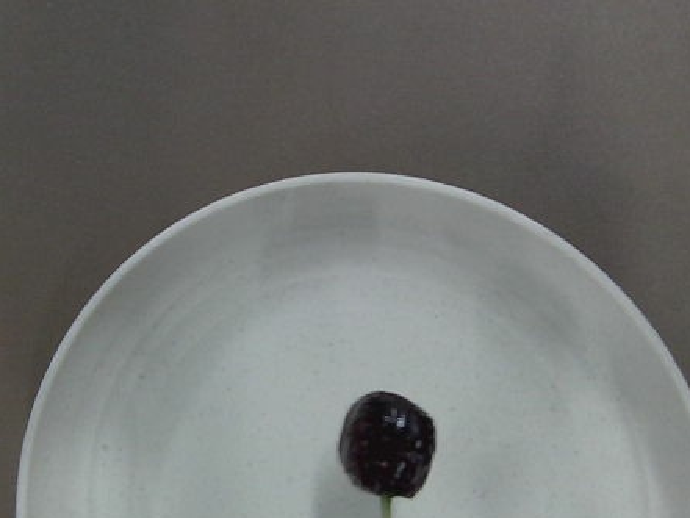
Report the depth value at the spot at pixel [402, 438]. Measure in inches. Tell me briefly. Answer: The spot at pixel [402, 438] has a depth from the camera of 6.9 inches.
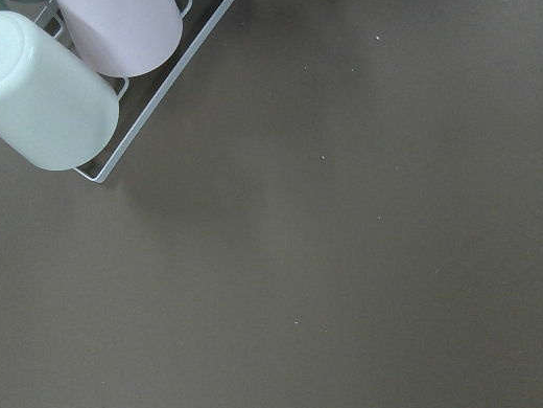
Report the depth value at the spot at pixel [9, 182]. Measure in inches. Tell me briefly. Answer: The spot at pixel [9, 182] has a depth from the camera of 15.9 inches.
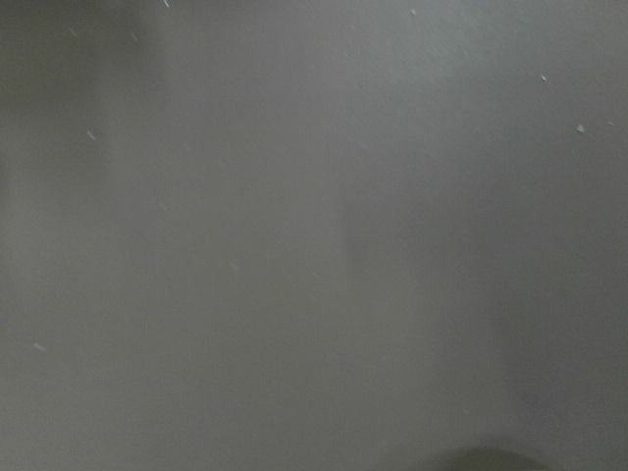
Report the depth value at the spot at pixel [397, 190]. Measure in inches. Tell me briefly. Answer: The spot at pixel [397, 190] has a depth from the camera of 11.4 inches.
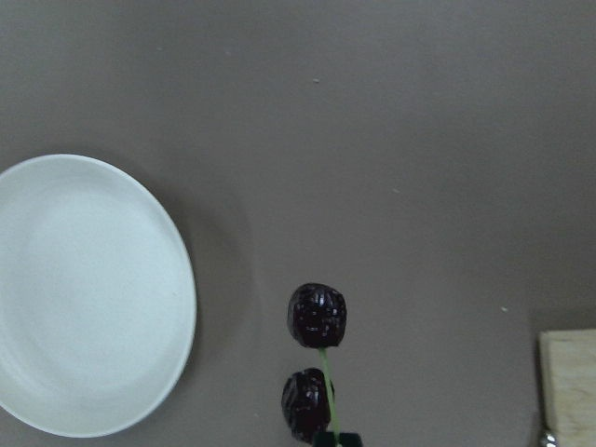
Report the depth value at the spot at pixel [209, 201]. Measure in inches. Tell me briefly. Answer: The spot at pixel [209, 201] has a depth from the camera of 12.2 inches.
